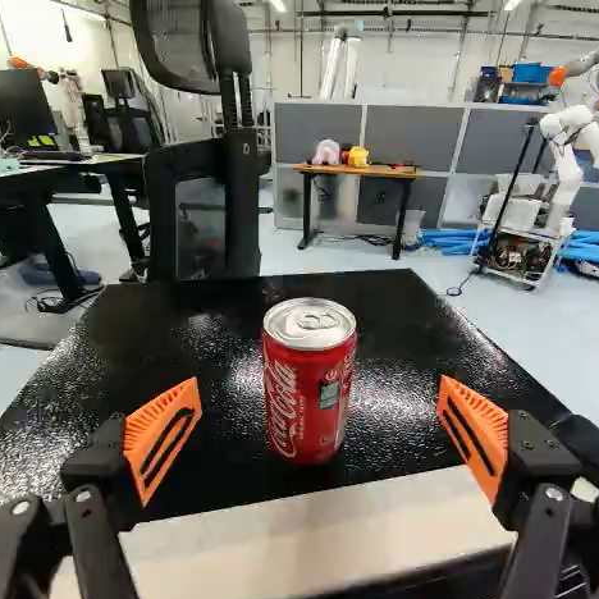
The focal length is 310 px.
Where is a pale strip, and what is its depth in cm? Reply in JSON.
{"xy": [278, 544], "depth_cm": 17.3}
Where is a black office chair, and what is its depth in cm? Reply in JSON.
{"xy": [206, 179], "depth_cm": 57.0}
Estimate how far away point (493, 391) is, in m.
0.28
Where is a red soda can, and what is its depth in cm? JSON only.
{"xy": [310, 391], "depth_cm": 17.6}
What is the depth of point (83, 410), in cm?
24.7
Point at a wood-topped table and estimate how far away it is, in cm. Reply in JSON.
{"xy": [355, 168], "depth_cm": 253.8}
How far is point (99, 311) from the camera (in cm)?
37.0
